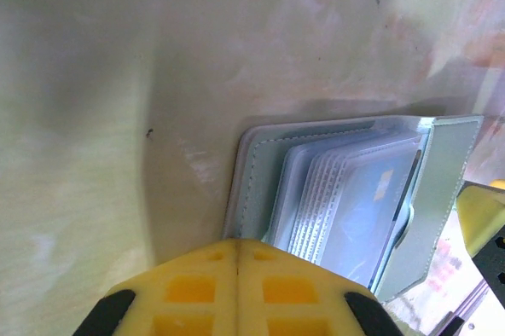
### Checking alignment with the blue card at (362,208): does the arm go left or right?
right

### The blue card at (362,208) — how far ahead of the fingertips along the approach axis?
0.6 in

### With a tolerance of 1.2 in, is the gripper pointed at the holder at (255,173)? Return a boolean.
true

